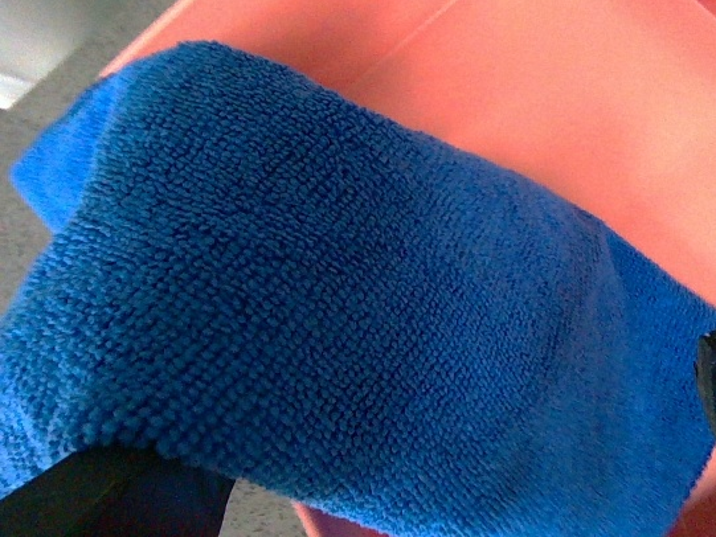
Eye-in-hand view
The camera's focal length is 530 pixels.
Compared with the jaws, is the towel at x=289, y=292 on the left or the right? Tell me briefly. Hmm, left.
